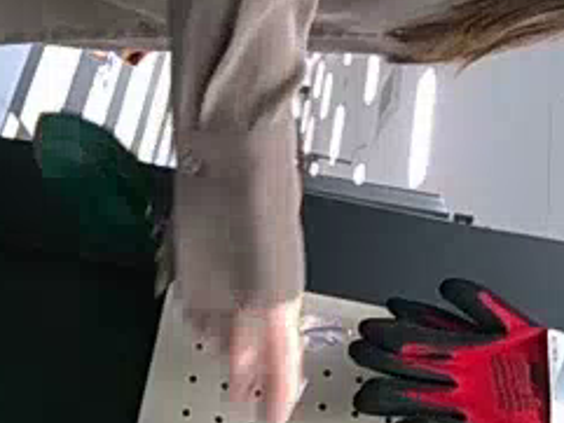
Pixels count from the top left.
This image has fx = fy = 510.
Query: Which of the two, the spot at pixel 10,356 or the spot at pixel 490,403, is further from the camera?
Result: The spot at pixel 10,356
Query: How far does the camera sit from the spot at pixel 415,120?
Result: Roughly 151.1 inches
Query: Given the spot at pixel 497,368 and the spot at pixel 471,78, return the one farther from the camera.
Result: The spot at pixel 471,78
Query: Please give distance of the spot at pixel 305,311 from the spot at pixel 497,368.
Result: Roughly 6.3 inches
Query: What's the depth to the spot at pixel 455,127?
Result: Roughly 135.3 inches
